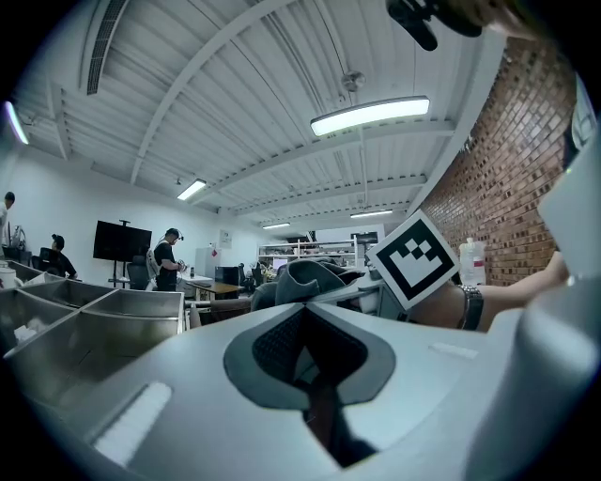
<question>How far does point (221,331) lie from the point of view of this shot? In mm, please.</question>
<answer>about 62 millimetres</answer>
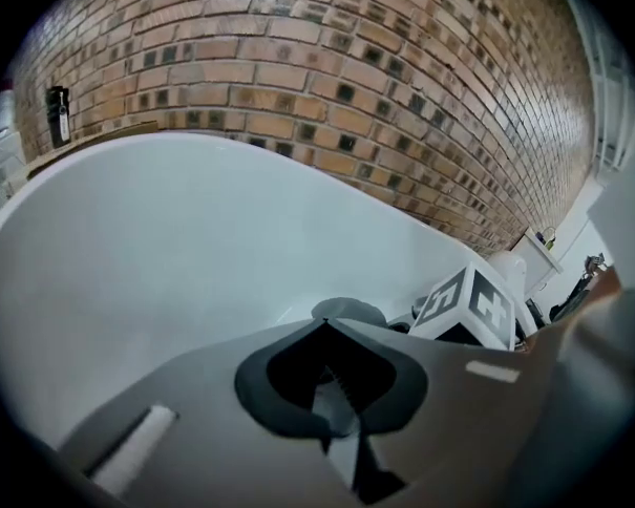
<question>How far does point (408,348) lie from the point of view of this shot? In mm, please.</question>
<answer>about 62 millimetres</answer>
